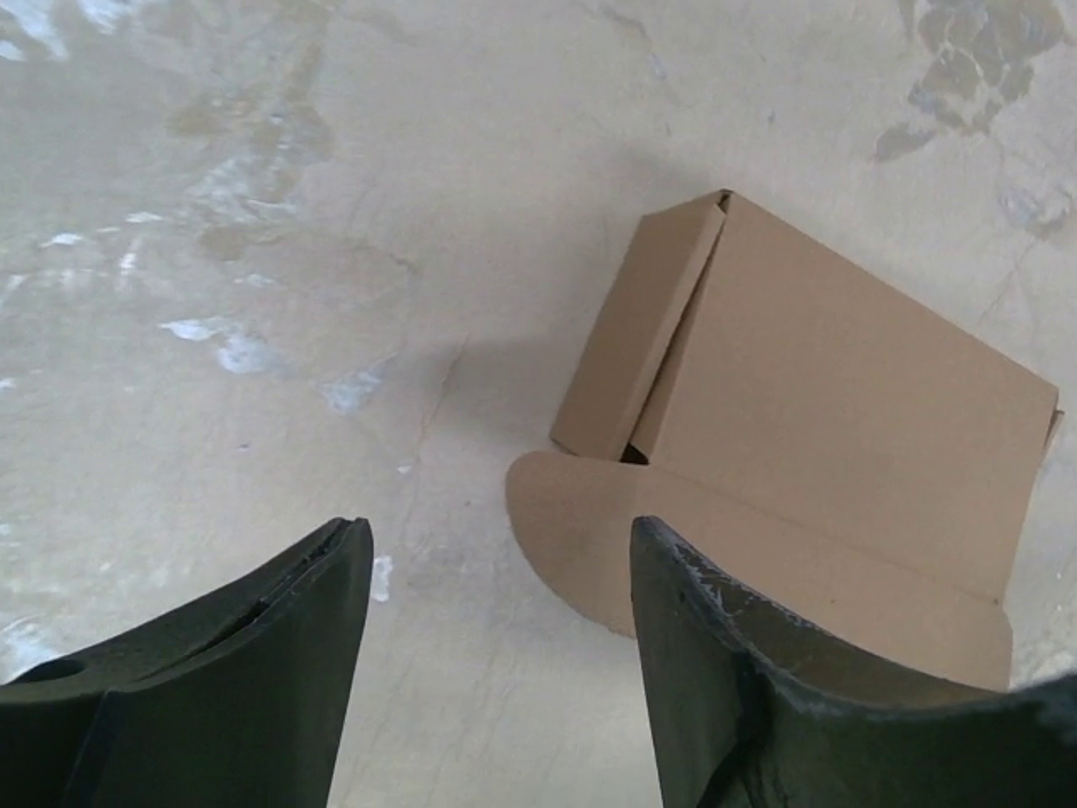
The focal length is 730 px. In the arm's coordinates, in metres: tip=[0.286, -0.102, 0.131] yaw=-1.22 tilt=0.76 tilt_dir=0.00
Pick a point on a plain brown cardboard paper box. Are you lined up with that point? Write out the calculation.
Plain brown cardboard paper box: at (838, 430)
Spot straight below the gripper: (409, 441)
Offset right in the image ≈ 0.138 m
Offset up in the image ≈ 0.007 m
Image right, in the arm's axes = (cos(yaw), sin(yaw)) = (cos(-1.22), sin(-1.22)) = (0.344, -0.939)
Image up, in the arm's axes = (-sin(yaw), cos(yaw)) = (0.939, 0.344)
Move = offset right × image right + offset up × image up = 0.138 × (0.344, -0.939) + 0.007 × (0.939, 0.344) = (0.054, -0.127) m
Goal = tip + move = (0.286, -0.102) + (0.054, -0.127) = (0.340, -0.229) m
Length of the move = √(0.054² + (-0.127)²) = 0.138 m
Lined up (within 0.02 m)? 0.138 ≥ 0.02, so no
